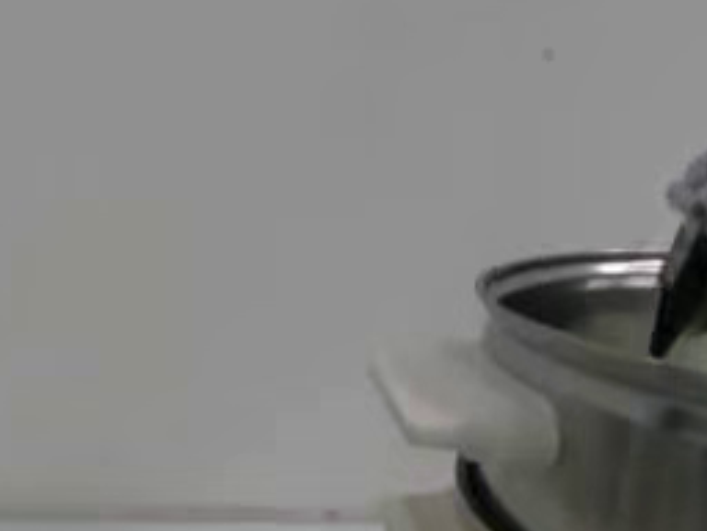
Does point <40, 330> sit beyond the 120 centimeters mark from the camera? no
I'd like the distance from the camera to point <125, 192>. Looks like 59.6 centimeters.
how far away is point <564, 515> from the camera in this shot The depth is 26.0 centimeters.
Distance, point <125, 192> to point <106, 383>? I get 13.2 centimeters.
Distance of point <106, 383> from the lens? It's 61.5 centimeters away.
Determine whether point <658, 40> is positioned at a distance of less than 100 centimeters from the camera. yes
